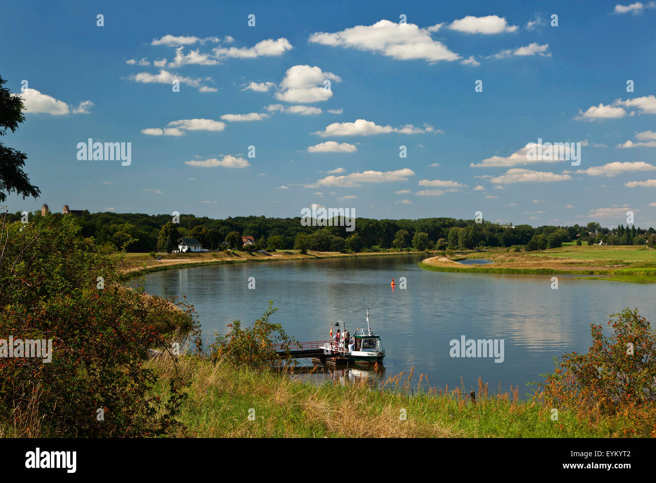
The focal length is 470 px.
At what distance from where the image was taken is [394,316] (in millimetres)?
53031

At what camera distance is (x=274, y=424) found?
10445 mm

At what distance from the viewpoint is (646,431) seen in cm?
1068

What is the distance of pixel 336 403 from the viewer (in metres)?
12.9

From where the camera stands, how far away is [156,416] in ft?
31.0

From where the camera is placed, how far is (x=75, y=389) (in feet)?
23.8

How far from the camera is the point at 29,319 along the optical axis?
7.03 meters

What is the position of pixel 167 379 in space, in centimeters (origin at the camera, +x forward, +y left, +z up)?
(1335, 456, -391)

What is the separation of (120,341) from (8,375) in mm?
1581

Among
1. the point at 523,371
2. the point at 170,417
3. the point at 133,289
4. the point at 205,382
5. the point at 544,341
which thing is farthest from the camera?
the point at 544,341

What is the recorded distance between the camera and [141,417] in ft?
25.3

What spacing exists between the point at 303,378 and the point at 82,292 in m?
23.0

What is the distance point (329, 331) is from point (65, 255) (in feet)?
105

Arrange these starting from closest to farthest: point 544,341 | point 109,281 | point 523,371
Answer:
point 109,281, point 523,371, point 544,341

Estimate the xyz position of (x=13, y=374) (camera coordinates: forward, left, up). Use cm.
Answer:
(678, 453, -191)

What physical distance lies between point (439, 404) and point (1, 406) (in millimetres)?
13575

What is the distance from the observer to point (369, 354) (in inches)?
1383

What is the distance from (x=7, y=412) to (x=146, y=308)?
3.22 m

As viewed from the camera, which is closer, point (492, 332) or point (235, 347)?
point (235, 347)

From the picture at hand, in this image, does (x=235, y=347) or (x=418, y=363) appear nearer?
(x=235, y=347)

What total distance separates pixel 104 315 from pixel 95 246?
10.9 meters

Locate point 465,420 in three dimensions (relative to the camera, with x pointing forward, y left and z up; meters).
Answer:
(13.38, -3.89, -5.07)
